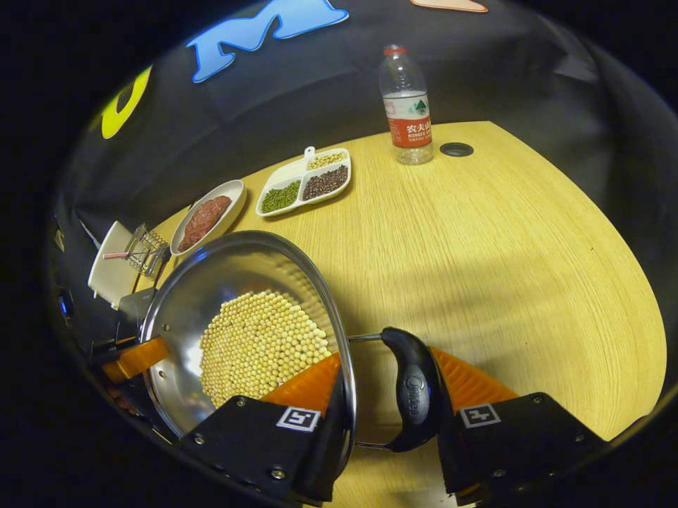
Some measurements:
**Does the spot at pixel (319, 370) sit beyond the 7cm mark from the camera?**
Yep

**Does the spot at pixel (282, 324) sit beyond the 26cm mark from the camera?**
Nope

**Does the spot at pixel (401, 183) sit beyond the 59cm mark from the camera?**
Nope

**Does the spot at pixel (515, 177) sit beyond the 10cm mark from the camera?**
Yep

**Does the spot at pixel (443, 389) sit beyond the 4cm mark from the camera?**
Yep

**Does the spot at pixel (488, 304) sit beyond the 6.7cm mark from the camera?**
Yep

